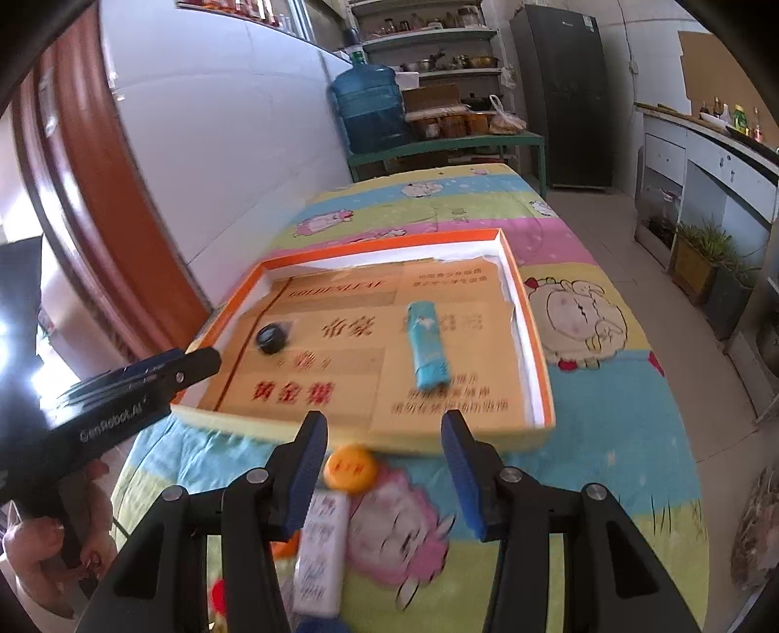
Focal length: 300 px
| estimated depth of the teal lighter | 21.9 cm. |
| lens-to-orange round lid distance | 16.5 cm. |
| 3D distance between the orange round lid seen at (352, 469) and the teal lighter seen at (427, 344) | 10.4 cm. |
